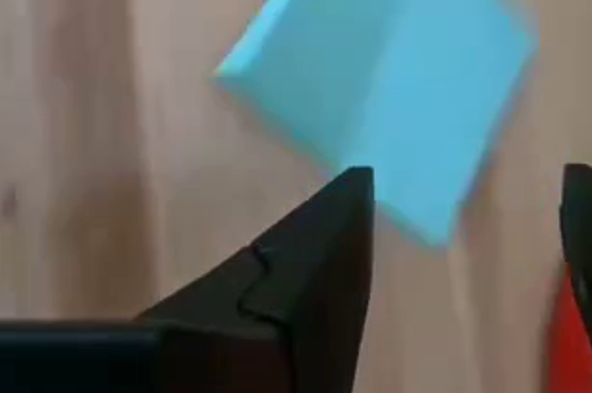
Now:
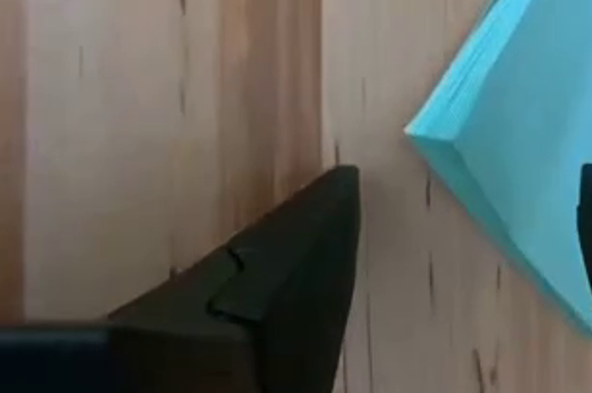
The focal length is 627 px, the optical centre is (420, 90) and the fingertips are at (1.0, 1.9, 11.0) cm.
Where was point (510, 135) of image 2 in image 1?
[313, 73]
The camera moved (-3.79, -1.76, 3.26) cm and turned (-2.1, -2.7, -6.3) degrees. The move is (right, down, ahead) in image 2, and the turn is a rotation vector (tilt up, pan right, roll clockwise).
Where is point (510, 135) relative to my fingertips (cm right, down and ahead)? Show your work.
In image 1: (313, 73)
Lens distortion: small
Without the rotation = (313, 73) rotated by (2.1, 2.7, 6.3) degrees = (347, 40)
Parallax in x = 347 - 510 = -163 px
Pixels from centre = 347 - 420 = -73 px
Depth = (focal length · move right - pixels from centre · move ahead) / parallax = (627 · (-3.79) - (-73) · 3.26) / (-163) = (-2376.33 - (-237.98)) / (-163) = -2138.35 / (-163) = 13.1 cm
Right of the camera = (x - centre x) · depth / focal length = (510 - 420) · 13.1 / 627 = 1.9 cm
Down from the camera = (y - centre y) · depth / focal length = (135 - 90) · 13.1 / 627 = 0.9 cm
Offset = (right, down, depth) - fingertips = (1.9, 0.9, 13.1) - (1.0, 1.9, 11.0) = (0.9, -1.0, 2.1) cm
Between the fingers? no
